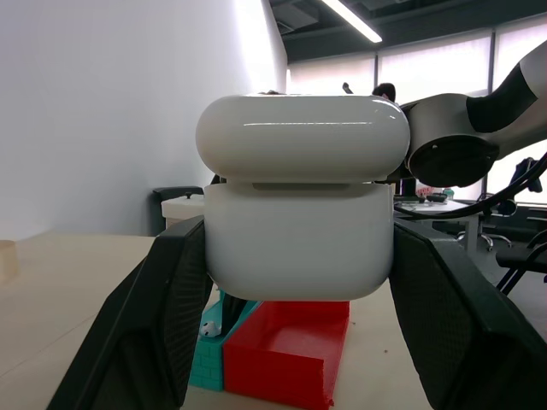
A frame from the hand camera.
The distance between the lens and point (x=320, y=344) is 0.33 m.
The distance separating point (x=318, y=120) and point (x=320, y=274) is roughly 0.04 m.
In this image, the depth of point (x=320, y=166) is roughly 0.08 m.
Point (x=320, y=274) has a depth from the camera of 0.08 m.
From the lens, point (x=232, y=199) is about 0.09 m away.
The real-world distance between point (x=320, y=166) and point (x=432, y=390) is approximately 0.05 m.
